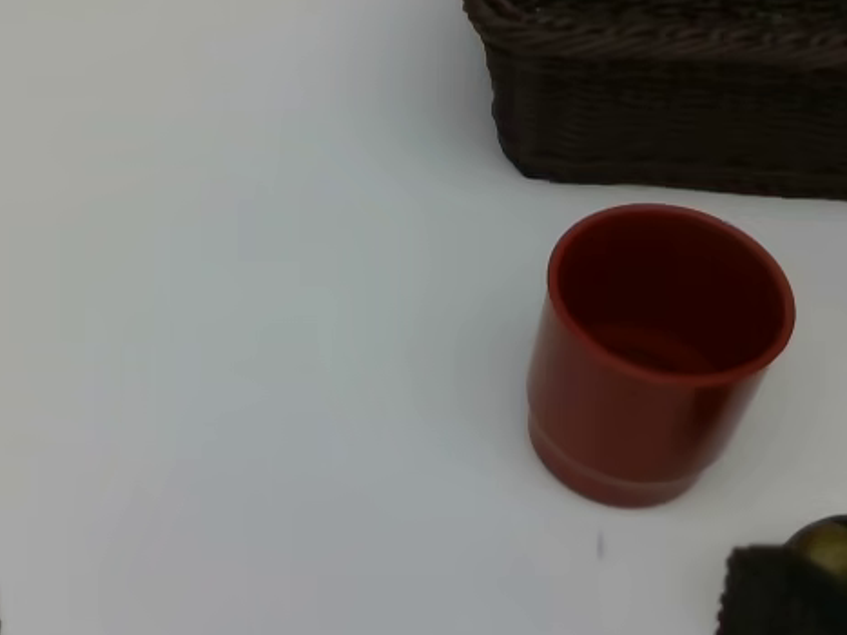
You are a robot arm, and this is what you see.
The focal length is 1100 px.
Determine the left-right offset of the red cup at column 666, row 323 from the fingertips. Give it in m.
Around 0.129 m right.
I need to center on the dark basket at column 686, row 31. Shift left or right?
I'd say right.
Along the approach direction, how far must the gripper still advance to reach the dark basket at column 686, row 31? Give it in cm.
Close to 34.1 cm.
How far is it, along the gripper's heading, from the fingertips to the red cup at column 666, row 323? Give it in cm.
28.9 cm in the pointing direction.
